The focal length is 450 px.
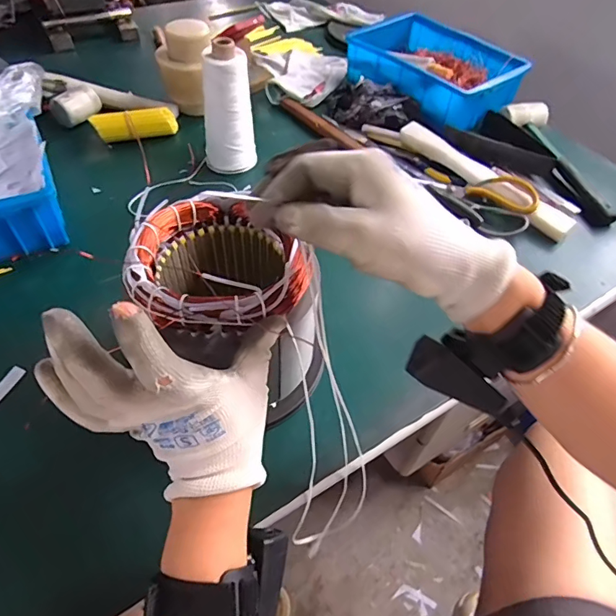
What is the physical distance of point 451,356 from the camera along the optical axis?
0.293 m

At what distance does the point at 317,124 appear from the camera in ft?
2.614

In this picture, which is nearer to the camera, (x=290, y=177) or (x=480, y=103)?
(x=290, y=177)

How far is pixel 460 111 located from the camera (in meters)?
0.775

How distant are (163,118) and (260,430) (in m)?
0.623

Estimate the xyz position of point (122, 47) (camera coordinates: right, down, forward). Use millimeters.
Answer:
(-412, -579, 1017)

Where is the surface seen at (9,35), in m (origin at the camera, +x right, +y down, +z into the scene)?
(-0.871, -0.795, 1.339)

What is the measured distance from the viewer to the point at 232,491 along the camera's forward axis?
0.282m

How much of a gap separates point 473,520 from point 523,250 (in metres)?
0.789

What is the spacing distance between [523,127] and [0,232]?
0.809m

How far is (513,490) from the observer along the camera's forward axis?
0.621m

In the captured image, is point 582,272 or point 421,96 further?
point 421,96

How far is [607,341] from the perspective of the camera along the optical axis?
295 mm

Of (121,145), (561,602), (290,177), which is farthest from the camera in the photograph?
(121,145)

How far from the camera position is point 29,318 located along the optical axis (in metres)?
0.521

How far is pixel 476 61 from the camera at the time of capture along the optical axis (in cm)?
86.8

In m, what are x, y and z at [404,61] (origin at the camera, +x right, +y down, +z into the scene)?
(0.172, -0.437, 0.810)

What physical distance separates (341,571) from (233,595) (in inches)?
35.01

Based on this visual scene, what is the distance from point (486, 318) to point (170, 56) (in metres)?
0.716

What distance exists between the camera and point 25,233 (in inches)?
21.40

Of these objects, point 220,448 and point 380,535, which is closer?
point 220,448

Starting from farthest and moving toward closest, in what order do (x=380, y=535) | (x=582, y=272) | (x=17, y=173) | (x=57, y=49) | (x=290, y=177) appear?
(x=380, y=535) → (x=57, y=49) → (x=582, y=272) → (x=17, y=173) → (x=290, y=177)

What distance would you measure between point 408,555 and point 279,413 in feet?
2.792
